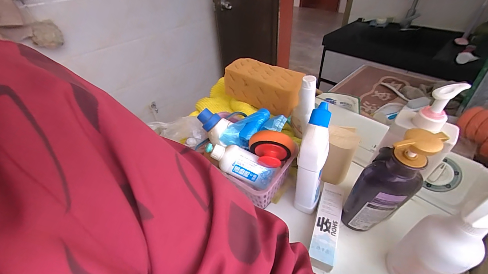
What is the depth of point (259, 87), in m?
0.58
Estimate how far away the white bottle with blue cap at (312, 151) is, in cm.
40.3
